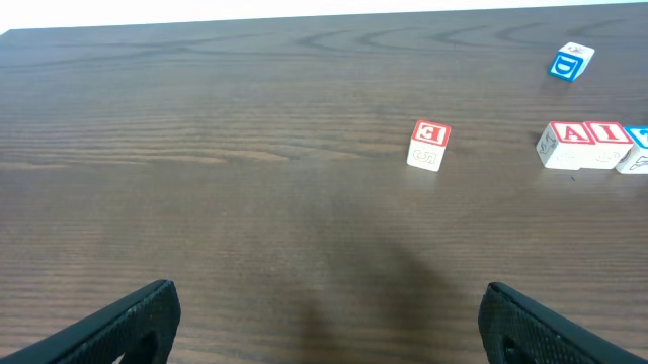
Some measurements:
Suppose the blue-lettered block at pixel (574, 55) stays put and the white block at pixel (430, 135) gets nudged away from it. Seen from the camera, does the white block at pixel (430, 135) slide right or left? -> Left
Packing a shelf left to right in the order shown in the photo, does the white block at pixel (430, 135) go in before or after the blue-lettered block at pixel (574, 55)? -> Before
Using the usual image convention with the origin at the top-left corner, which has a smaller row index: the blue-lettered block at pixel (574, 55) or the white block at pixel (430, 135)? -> The blue-lettered block
